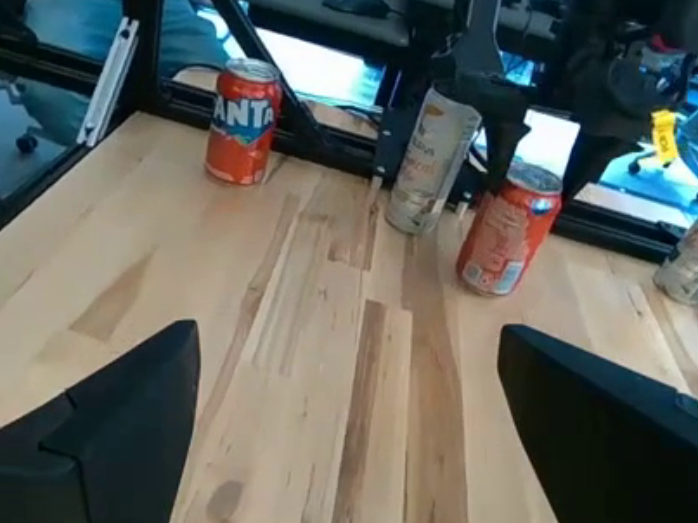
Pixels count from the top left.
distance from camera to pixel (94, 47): 117.8 centimeters
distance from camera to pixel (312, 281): 51.5 centimeters
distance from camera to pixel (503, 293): 57.6 centimeters
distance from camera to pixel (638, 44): 41.7 centimeters
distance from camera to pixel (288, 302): 48.4 centimeters
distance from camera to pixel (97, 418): 6.6 centimeters
